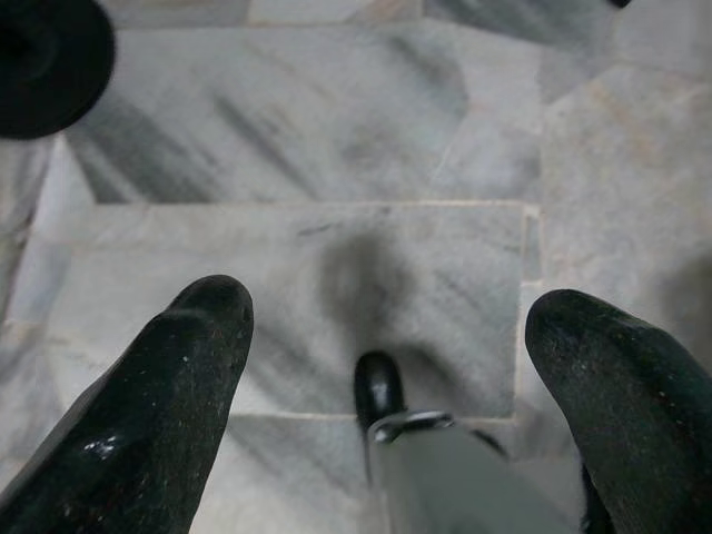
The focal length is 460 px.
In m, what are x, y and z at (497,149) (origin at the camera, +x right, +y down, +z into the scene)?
(0.211, -0.180, 0.693)

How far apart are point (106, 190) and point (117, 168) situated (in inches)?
1.55

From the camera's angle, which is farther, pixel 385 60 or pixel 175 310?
pixel 385 60

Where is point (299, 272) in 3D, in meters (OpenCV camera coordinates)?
(-0.090, 0.007, 0.670)

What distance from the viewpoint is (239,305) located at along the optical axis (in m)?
0.091

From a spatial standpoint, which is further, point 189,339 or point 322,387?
point 322,387

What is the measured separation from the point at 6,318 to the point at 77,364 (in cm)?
13.9

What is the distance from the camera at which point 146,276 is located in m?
0.671

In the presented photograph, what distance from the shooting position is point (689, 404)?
0.060 metres

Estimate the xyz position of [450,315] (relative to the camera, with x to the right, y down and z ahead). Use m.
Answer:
(0.129, 0.070, 0.652)

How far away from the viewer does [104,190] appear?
2.304ft

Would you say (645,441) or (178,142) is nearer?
(645,441)

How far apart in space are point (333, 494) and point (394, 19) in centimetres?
73.3

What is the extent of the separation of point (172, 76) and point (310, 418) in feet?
1.931

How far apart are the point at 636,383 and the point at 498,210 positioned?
0.640 metres

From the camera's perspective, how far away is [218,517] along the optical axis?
2.027 ft

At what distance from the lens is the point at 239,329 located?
0.297 ft

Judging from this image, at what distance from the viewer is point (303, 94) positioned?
0.720 metres

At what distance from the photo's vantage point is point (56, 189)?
0.707m

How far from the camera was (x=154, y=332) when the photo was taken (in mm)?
73

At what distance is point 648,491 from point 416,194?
0.637 meters
